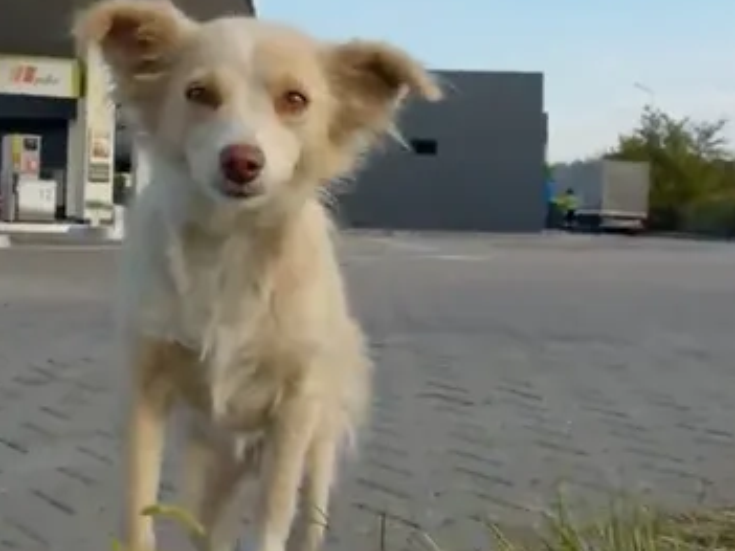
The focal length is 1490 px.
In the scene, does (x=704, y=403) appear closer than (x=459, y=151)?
Yes

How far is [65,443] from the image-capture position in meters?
5.92

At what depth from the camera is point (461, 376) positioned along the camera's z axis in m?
8.53

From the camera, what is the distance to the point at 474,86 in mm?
80183

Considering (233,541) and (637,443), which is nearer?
(233,541)

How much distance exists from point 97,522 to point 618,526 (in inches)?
79.4

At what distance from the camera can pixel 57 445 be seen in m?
5.87

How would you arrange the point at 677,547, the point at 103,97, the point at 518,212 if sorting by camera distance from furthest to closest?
the point at 518,212 > the point at 103,97 > the point at 677,547

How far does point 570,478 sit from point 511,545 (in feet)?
7.99

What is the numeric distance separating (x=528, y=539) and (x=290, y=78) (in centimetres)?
118

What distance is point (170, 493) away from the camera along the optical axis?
15.6ft

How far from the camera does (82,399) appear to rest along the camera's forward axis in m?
7.14

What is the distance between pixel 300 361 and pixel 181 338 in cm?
28

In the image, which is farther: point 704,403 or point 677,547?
point 704,403

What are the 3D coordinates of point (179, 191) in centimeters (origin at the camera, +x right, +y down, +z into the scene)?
(-42, -19, 332)

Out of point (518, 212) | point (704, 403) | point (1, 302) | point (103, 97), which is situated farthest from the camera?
point (518, 212)

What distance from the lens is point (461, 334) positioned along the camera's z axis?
36.1 ft

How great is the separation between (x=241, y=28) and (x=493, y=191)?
254ft

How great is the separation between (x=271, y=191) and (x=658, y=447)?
11.0ft

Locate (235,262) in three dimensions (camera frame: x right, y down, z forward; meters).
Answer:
(-0.29, -0.03, 3.30)

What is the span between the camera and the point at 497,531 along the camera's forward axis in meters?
3.02

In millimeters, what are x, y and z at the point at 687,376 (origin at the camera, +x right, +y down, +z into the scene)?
(1828, 576, 8792)

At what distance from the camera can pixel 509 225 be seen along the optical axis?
79472mm
